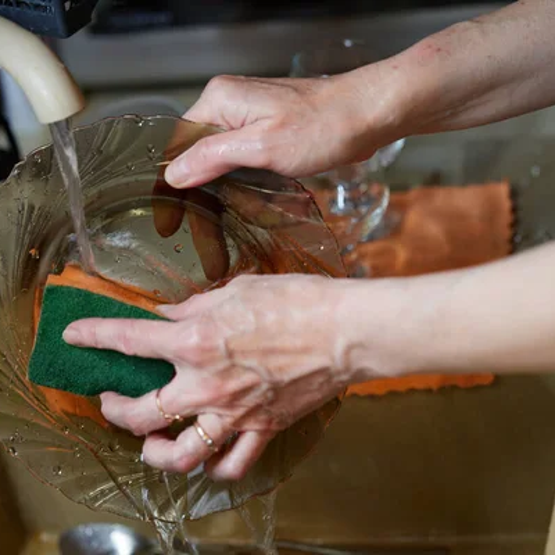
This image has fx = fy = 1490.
Let me know the depth of the point at (92, 78). Give it in cm. Just the number. Answer: 132.3
what is distance of the green sponge to the camera
Give it in cm. Just the number. Answer: 83.3
Please report the distance between the lens and the clear glass dish. Give it in cm. Just the number. Answer: 90.0
Taking depth into account, what's the distance between the green sponge located at (89, 360) and the point at (190, 125)? Give it in cm. Just the number. Answer: 15.4
Distance of the point at (149, 339) from the lens? Give it in cm. Just the number. Answer: 80.1
